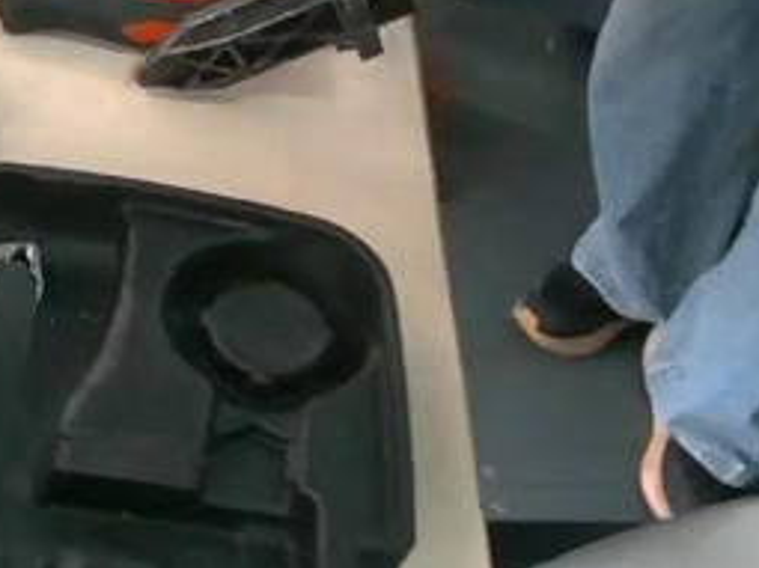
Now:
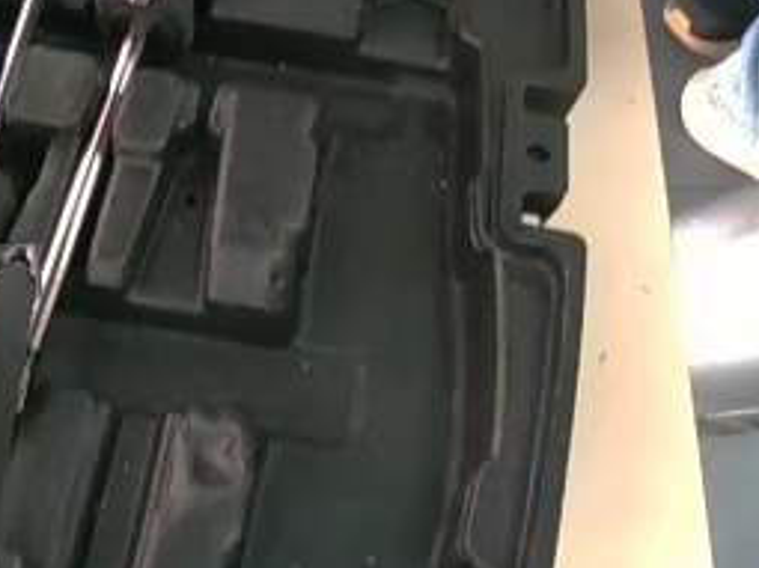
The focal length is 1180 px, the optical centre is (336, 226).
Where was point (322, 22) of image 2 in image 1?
[166, 475]
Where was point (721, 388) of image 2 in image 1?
out of view
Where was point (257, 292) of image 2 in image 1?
out of view
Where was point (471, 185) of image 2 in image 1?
out of view
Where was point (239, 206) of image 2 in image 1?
out of view
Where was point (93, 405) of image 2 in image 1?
out of view
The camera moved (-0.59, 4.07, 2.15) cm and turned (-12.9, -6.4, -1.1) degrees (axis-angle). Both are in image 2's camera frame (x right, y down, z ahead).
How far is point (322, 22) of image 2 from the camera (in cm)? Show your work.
In image 1: (166, 475)
Lens distortion: small
With the camera's turn undone = (166, 475) rotated by (12.9, 6.4, 1.1) degrees = (300, 202)
Disparity in y = 202 - 22 = 180 px
Pixels from centre = 202 - 226 = -24 px
Depth = (focal length · move down - pixels from centre · move ahead) / disparity = (1180 · 4.07 - (-24) · 2.15) / 180 = (4802.6 - (-51.6)) / 180 = 4854.2 / 180 = 27.0 cm
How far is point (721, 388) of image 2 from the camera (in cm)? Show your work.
In image 1: out of view, so can't triangulate
Estimated depth ≈ 48.0 cm
